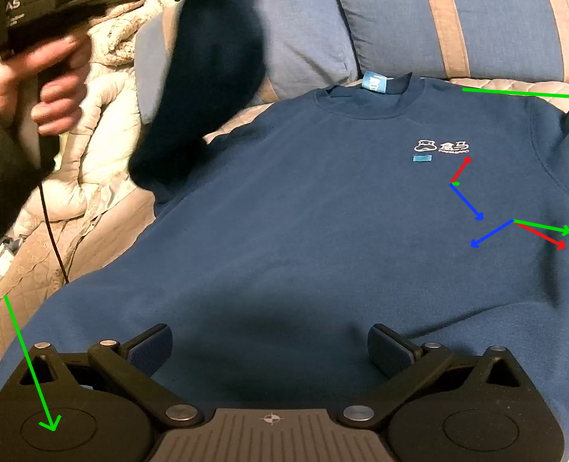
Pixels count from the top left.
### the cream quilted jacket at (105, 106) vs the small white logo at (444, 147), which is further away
cream quilted jacket

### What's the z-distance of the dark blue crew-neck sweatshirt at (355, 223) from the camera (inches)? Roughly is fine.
9

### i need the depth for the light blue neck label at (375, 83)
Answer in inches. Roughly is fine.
16

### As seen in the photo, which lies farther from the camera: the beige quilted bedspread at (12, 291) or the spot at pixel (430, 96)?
beige quilted bedspread at (12, 291)

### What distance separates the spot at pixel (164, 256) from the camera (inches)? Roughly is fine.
12

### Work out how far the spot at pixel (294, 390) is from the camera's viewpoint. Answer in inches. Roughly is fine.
6

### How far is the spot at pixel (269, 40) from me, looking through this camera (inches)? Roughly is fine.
20

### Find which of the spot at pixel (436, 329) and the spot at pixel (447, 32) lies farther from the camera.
spot at pixel (447, 32)

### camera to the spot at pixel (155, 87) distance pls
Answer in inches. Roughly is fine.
25

